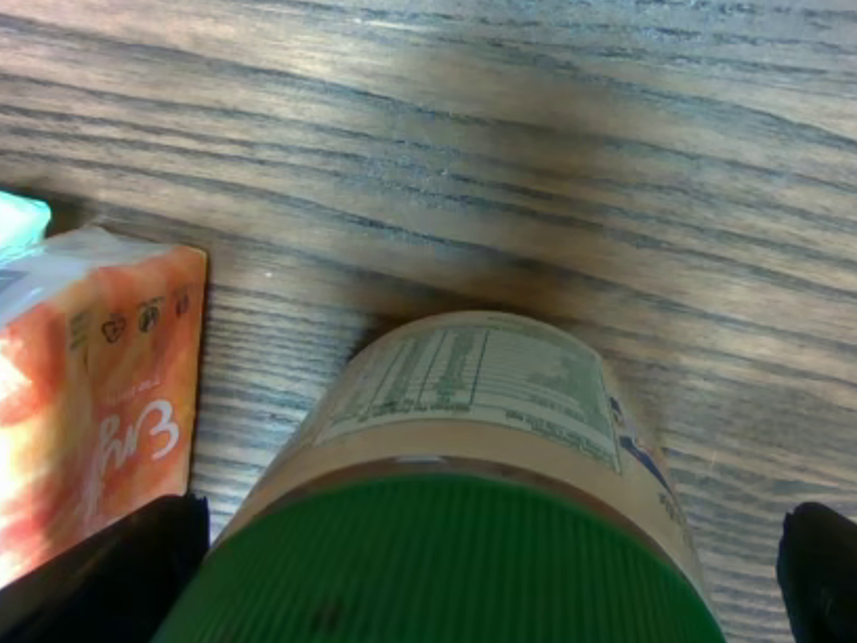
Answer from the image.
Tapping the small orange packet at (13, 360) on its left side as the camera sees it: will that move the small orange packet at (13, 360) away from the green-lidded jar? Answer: No
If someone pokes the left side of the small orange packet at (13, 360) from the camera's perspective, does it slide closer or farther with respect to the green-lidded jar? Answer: Closer
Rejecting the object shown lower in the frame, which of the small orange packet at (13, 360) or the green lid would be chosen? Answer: The small orange packet
